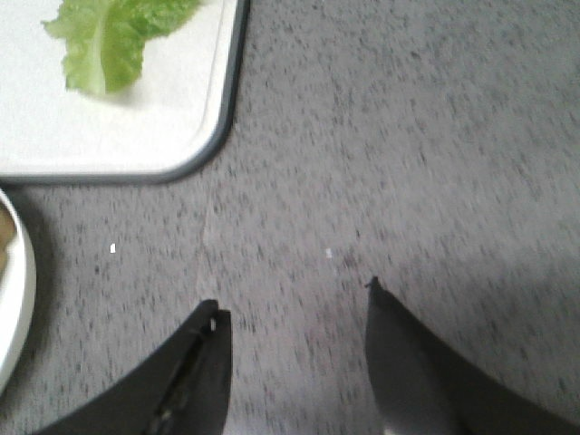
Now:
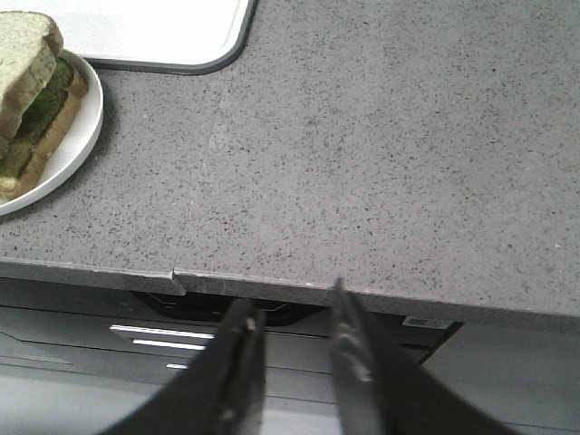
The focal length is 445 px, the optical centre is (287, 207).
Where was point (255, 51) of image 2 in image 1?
[248, 129]
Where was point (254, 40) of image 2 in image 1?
[245, 109]
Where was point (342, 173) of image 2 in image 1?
hidden
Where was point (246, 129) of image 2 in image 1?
[246, 283]
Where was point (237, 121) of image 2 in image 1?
[232, 269]
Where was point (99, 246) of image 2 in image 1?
out of view
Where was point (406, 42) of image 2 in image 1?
[489, 82]
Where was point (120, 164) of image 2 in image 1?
[67, 364]
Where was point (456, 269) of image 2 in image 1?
out of view
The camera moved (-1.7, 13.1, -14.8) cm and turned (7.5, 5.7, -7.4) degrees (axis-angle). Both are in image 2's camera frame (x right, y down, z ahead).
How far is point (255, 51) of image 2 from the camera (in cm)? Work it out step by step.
Same point in image 1: (248, 129)
Lens distortion: small
Corrected for the turn = (248, 129) rotated by (-7.5, -5.7, 7.4) degrees = (211, 180)
Disparity in y = 180 - 51 = 129 px
Pixels from centre = 180 - 207 = -27 px
Depth = (focal length · move down - pixels from centre · move ahead) / disparity = (445 · 13.1 - (-27) · (-14.8)) / 129 = (5829.5 - 399.6) / 129 = 5429.9 / 129 = 42.1 cm
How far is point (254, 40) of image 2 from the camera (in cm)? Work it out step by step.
Same point in image 1: (245, 109)
Lens distortion: small
Corrected for the turn = (245, 109) rotated by (-7.5, -5.7, 7.4) degrees = (210, 160)
Disparity in y = 160 - 40 = 120 px
Pixels from centre = 160 - 207 = -47 px
Depth = (focal length · move down - pixels from centre · move ahead) / disparity = (445 · 13.1 - (-47) · (-14.8)) / 120 = (5829.5 - 695.6) / 120 = 5133.9 / 120 = 42.8 cm
